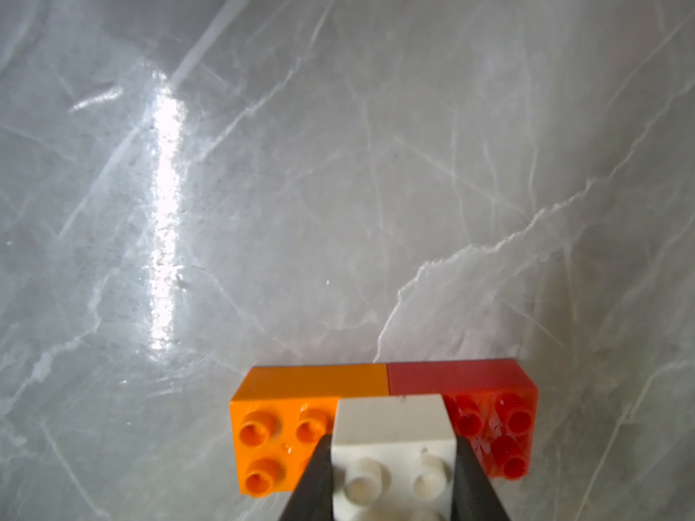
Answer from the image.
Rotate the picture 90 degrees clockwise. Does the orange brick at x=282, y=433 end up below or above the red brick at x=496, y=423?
above
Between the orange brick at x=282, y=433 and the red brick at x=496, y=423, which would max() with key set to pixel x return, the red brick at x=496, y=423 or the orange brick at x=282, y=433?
the red brick
